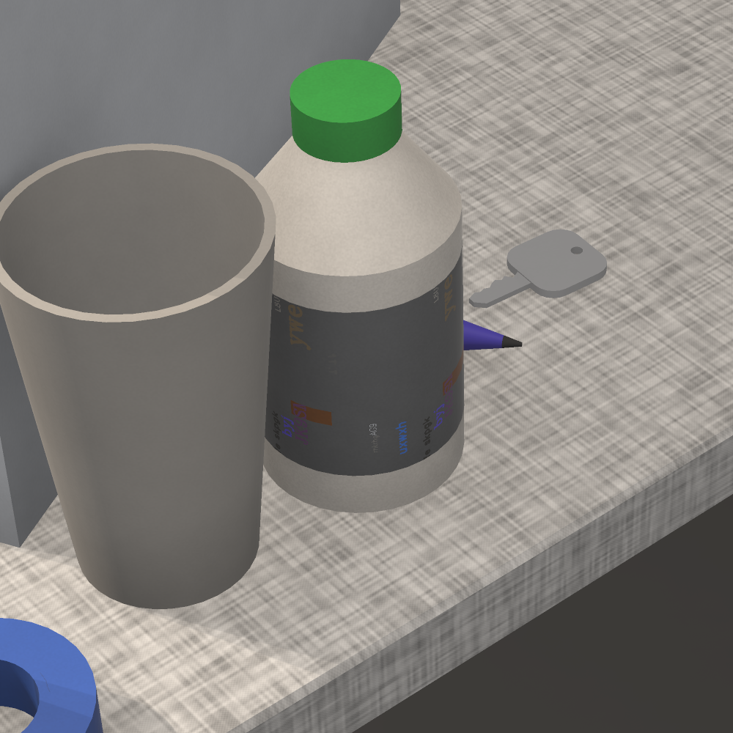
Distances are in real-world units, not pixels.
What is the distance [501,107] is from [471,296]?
11.0cm

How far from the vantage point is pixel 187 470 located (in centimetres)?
65.5

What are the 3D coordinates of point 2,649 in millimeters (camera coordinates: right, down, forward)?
(-97, 76, 659)

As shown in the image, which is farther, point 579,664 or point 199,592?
point 579,664

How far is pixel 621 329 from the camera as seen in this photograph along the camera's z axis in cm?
78.1

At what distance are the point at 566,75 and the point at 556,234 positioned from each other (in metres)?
0.098

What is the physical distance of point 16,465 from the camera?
27.58 inches

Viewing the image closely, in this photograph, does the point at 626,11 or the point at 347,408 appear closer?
the point at 347,408

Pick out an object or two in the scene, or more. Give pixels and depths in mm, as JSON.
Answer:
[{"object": "bottle", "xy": [362, 300], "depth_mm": 669}, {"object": "key", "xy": [546, 268], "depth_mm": 800}]

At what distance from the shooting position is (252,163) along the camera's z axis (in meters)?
0.817

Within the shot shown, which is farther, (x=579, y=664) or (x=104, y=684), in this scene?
(x=579, y=664)

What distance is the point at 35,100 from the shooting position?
66.0cm

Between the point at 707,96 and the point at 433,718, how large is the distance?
2.648 ft

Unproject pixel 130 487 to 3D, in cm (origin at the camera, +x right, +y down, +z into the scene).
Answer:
(-6.3, 3.2, 65.7)

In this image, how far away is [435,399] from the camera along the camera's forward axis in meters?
0.705

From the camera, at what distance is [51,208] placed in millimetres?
665

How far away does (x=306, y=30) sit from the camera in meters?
0.835

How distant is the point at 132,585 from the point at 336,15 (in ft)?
0.842
